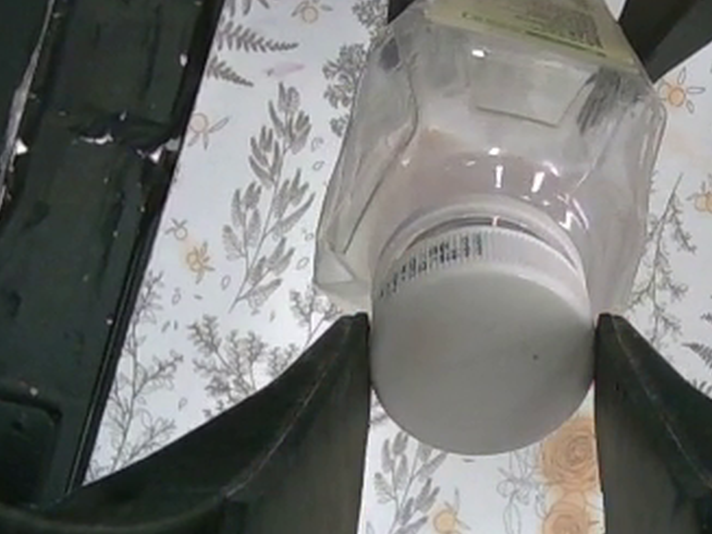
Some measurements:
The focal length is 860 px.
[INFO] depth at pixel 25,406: 424 mm.
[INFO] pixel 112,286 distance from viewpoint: 421 mm.
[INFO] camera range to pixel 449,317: 153 mm.
